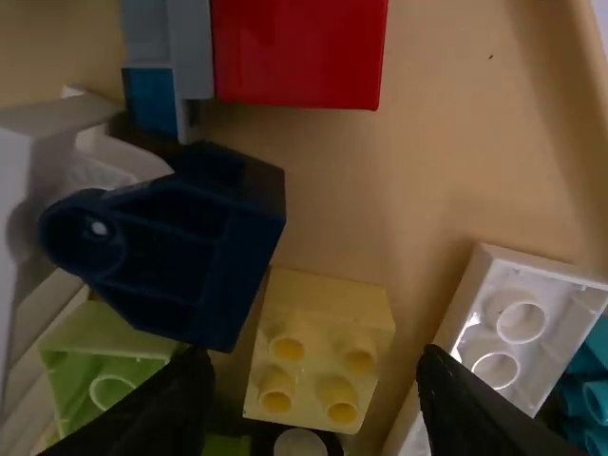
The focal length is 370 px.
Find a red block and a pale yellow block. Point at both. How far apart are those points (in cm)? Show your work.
Red block: at (299, 48), depth ≈ 6.1 cm
Pale yellow block: at (318, 352), depth ≈ 9.0 cm
Gap in the image plane ≈ 6.0 cm
Depth gap = 9.0 − 6.1 = 2.9 cm
Total distance = √(gap in the image plane² + depth gap²) = √(6.0² + 2.9²) = 6.7 cm
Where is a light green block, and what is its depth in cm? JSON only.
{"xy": [105, 365], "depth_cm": 8.6}
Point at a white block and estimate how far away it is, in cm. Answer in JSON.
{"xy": [503, 332], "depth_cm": 9.9}
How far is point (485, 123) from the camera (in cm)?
8.7
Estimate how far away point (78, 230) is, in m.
0.061
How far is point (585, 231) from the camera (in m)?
0.097
